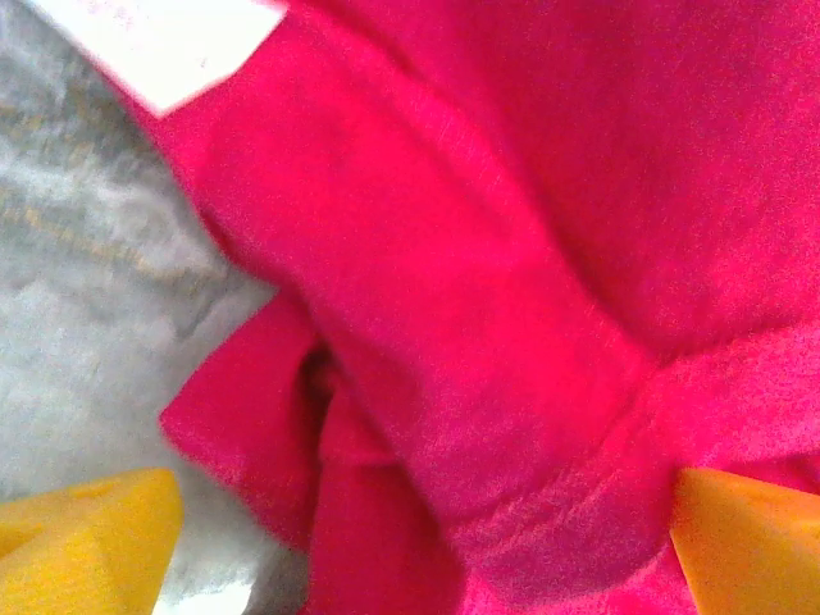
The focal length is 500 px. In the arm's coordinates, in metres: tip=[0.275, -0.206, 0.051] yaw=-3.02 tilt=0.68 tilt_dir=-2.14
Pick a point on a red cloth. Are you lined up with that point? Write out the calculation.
Red cloth: at (510, 409)
Spot straight below the gripper: (423, 497)
Gap right in the image: about 0.011 m
Gap up in the image: about 0.017 m
Image right, in the arm's axes = (cos(yaw), sin(yaw)) = (cos(-3.02), sin(-3.02)) = (-0.993, -0.121)
Image up, in the arm's axes = (-sin(yaw), cos(yaw)) = (0.121, -0.993)
Move = gap right * image right + gap up * image up = 0.011 * (-0.993, -0.121) + 0.017 * (0.121, -0.993) = (-0.009, -0.018) m
Goal = tip + move = (0.275, -0.206) + (-0.009, -0.018) = (0.266, -0.224) m
Length of the move = sqrt((-0.009)^2 + (-0.018)^2) = 0.02012 m
Lined up (within 0.02 m)? 0.02012 >= 0.02, so no
